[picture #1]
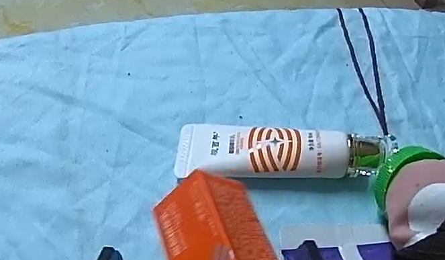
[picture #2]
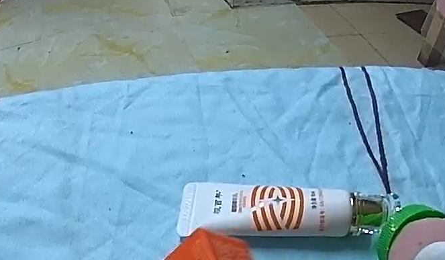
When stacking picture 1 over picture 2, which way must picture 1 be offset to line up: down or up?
Down.
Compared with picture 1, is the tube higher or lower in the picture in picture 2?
Lower.
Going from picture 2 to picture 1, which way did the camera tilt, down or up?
Down.
